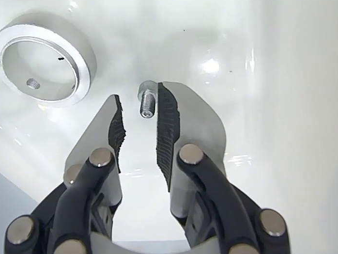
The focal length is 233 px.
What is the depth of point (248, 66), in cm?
12.0
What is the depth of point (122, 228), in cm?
28.0
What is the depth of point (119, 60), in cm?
12.3
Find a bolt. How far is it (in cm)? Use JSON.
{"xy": [147, 101], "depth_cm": 12.6}
